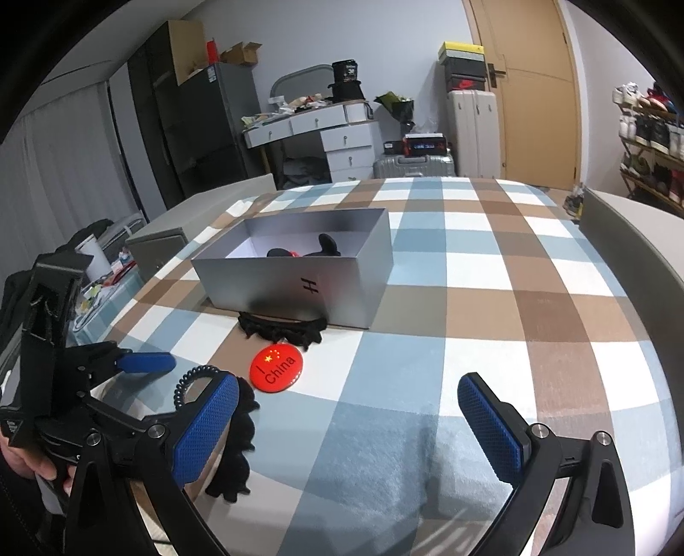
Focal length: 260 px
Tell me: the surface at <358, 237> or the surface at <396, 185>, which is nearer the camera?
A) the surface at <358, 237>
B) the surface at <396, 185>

A)

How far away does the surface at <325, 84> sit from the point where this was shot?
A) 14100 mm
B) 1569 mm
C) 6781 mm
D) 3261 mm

B)

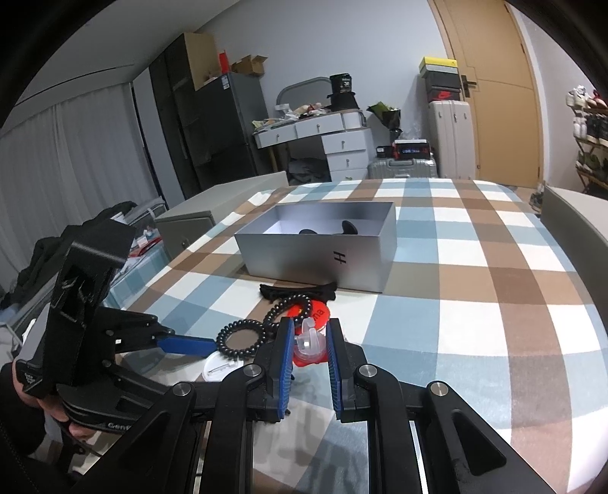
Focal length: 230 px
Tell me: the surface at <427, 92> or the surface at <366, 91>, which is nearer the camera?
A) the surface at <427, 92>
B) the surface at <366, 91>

A)

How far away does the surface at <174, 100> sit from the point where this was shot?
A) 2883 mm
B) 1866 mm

B)

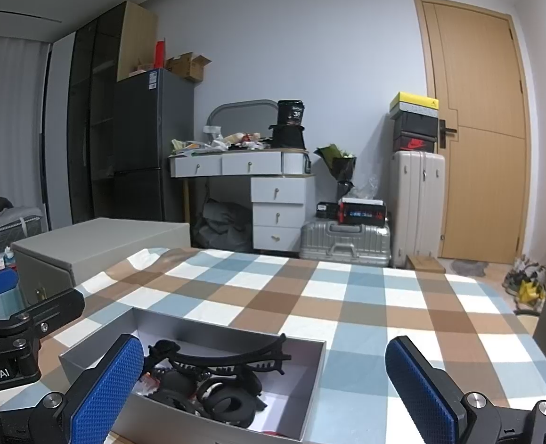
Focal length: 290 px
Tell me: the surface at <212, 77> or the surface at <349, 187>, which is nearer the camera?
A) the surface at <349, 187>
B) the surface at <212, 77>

A)

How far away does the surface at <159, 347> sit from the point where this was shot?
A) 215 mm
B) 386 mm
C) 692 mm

A)

